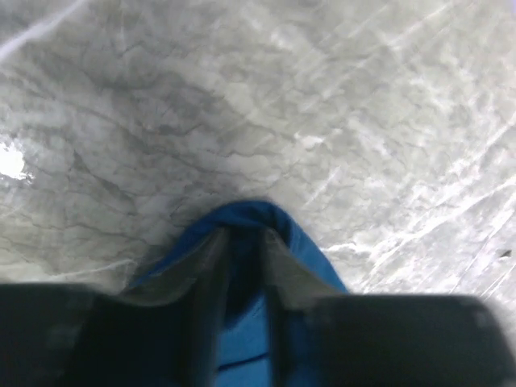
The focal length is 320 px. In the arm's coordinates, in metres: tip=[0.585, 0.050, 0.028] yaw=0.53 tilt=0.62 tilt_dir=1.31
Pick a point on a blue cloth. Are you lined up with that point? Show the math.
Blue cloth: pixel (243, 348)
Going straight down, the gripper lands at: (242, 231)
Offset right in the image ≈ 0.003 m
Offset up in the image ≈ -0.097 m
Image right, in the arm's axes = (cos(yaw), sin(yaw)) = (cos(0.53), sin(0.53)) = (0.863, 0.506)
Image up, in the arm's axes = (-sin(yaw), cos(yaw)) = (-0.506, 0.863)
Move = offset right × image right + offset up × image up = 0.003 × (0.863, 0.506) + (-0.097) × (-0.506, 0.863) = (0.052, -0.082) m
Goal = tip + move = (0.585, 0.050) + (0.052, -0.082) = (0.637, -0.032) m
Distance to move = √(0.052² + (-0.082)²) = 0.097 m
Lined up (within 0.02 m)? 0.097 ≥ 0.02, so no
